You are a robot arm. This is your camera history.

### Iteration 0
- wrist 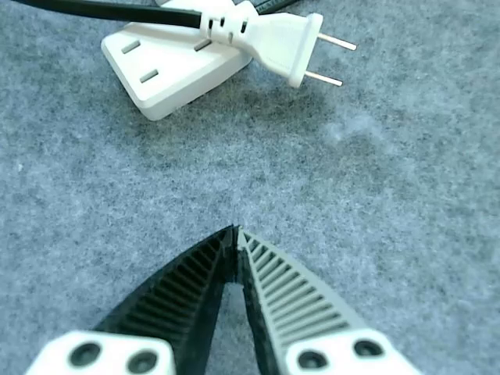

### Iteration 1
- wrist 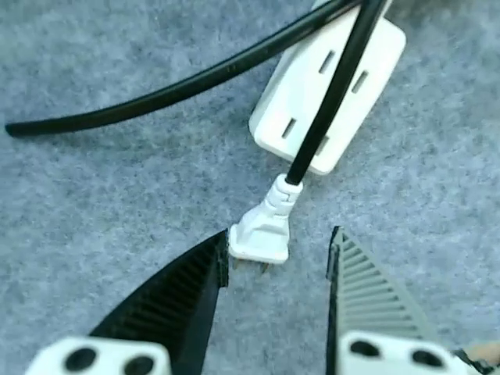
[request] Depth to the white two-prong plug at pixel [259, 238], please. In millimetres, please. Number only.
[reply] 132
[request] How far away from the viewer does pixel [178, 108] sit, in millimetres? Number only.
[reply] 124
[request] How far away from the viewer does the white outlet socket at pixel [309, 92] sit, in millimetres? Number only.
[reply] 103
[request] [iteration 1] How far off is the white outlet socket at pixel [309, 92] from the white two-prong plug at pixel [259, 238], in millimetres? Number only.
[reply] 57
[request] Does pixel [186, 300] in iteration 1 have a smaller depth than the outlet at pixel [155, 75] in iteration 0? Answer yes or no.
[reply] Yes.
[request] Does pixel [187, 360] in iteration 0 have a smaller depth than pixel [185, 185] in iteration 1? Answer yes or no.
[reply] Yes.
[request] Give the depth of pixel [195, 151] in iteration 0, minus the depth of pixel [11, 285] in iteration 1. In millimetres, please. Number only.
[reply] -23
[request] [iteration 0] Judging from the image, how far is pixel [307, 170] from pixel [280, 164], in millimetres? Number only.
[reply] 10
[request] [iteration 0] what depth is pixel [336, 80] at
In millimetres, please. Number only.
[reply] 133
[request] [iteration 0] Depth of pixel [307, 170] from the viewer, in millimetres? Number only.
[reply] 132
